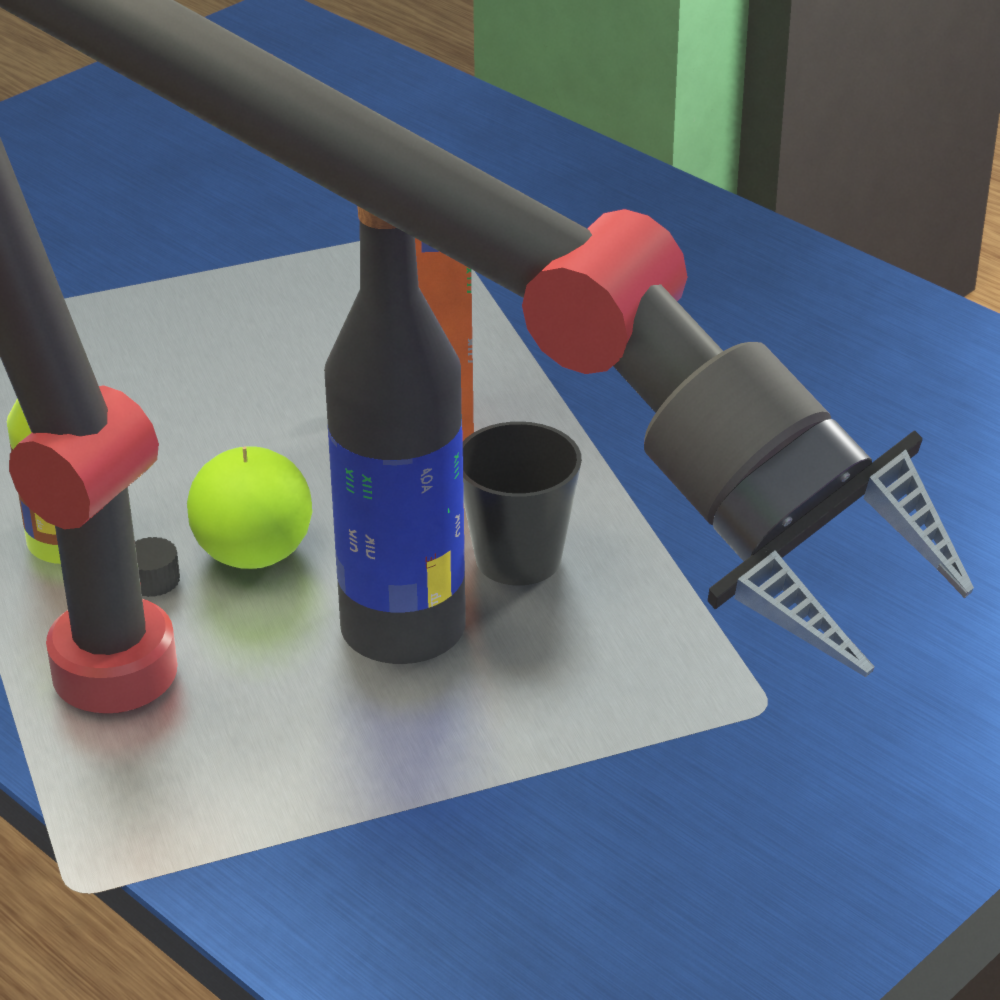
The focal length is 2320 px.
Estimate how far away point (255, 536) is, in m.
1.405
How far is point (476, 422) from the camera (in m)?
1.570
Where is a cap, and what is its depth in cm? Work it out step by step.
Position in the image: (157, 566)
Endpoints: (154, 537), (162, 593)
Size in pixels = sqrt((162 - 154)**2 + (593 - 537)**2) = 57 px
True size ~ 3.6 cm
Distance = focal length * true size / size in pixels = 2320 * 3.6 / 57 = 146.5 cm
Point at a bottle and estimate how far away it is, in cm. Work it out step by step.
Position in the image: (396, 461)
Endpoints: (328, 437), (461, 433)
Size in pixels = sqrt((461 - 328)**2 + (437 - 433)**2) = 133 px
True size ~ 7.4 cm
Distance = focal length * true size / size in pixels = 2320 * 7.4 / 133 = 129.1 cm
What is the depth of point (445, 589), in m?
1.355
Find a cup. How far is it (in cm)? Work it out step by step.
Position in the image: (519, 521)
Endpoints: (521, 421), (524, 584)
Size in pixels = sqrt((524 - 521)**2 + (584 - 421)**2) = 163 px
True size ~ 10.1 cm
Distance = focal length * true size / size in pixels = 2320 * 10.1 / 163 = 143.8 cm
